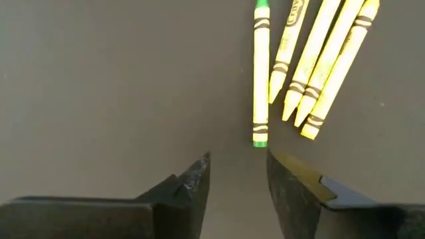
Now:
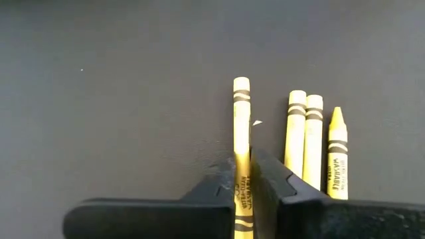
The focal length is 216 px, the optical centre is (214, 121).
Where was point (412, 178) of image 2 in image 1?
[387, 76]
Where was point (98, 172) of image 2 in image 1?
[166, 29]
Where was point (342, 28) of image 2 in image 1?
out of view
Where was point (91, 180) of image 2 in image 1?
[160, 34]
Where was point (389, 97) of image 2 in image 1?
[402, 10]
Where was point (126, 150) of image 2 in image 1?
[187, 16]
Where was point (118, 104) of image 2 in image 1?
out of view
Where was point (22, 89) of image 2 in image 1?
out of view
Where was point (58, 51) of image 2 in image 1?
out of view
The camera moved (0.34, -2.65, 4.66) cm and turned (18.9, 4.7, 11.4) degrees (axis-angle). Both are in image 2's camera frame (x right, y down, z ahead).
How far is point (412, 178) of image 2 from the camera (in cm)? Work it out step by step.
Match in image 1: (387, 76)
Lens distortion: small
Corrected for the turn = (387, 76) rotated by (-18.9, -4.7, -11.4) degrees = (350, 119)
Parallax in x = 350 - 412 = -62 px
Pixels from centre = 350 - 214 = 136 px
Depth = (focal length * move right - pixels from centre * move ahead) / parallax = (216 * 0.34 - 136 * 4.66) / (-62) = (73.44 - 633.76) / (-62) = -560.32 / (-62) = 9.0 cm
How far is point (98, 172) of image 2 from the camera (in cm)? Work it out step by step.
Match in image 1: (166, 29)
Lens distortion: small
Corrected for the turn = (166, 29) rotated by (-18.9, -4.7, -11.4) degrees = (141, 116)
Parallax in y = 116 - 172 = -56 px
Pixels from centre = 116 - 121 = -5 px
Depth = (focal length * move down - pixels from centre * move ahead) / parallax = (216 * (-2.65) - (-5) * 4.66) / (-56) = (-572.4 - (-23.3)) / (-56) = -549.1 / (-56) = 9.8 cm
